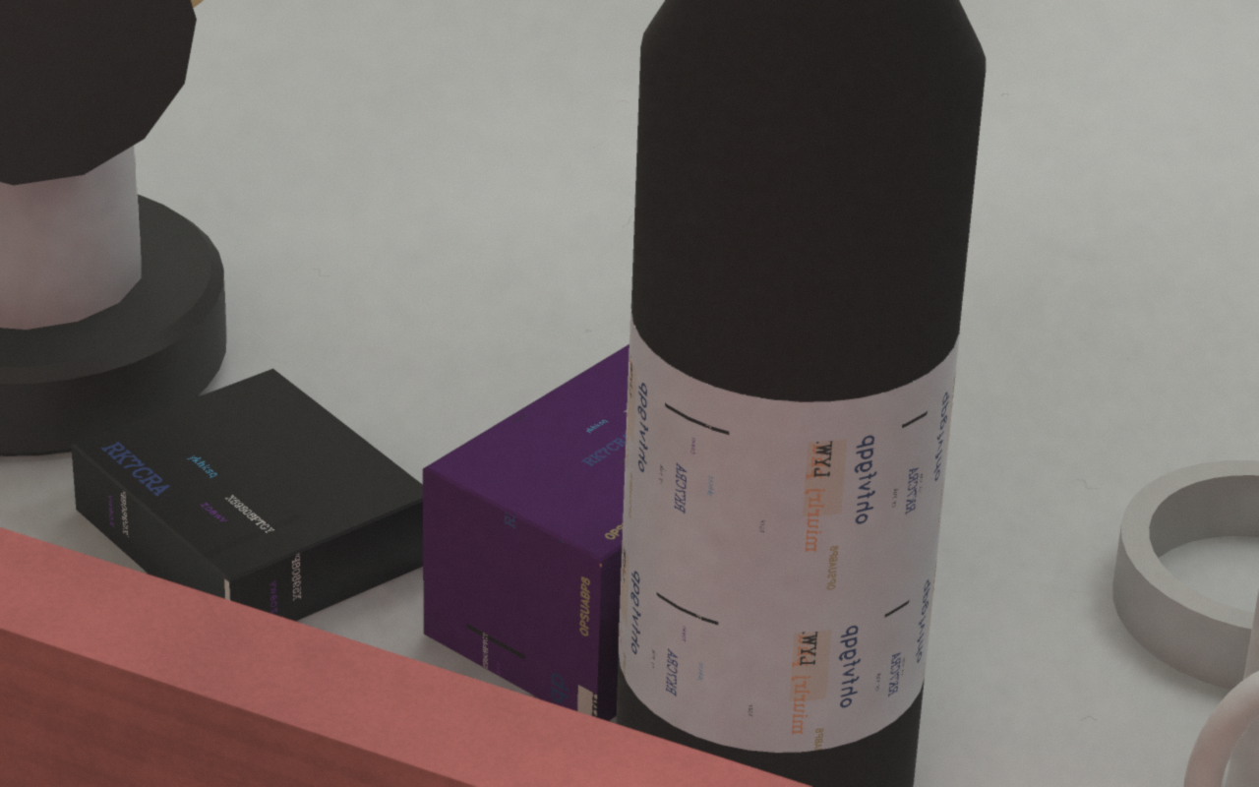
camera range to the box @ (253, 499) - 100 centimetres
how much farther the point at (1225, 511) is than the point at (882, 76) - 26 centimetres
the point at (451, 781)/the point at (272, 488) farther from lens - The point at (272, 488)
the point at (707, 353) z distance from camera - 83 centimetres
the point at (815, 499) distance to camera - 84 centimetres
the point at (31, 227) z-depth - 105 centimetres
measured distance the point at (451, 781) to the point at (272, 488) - 60 centimetres
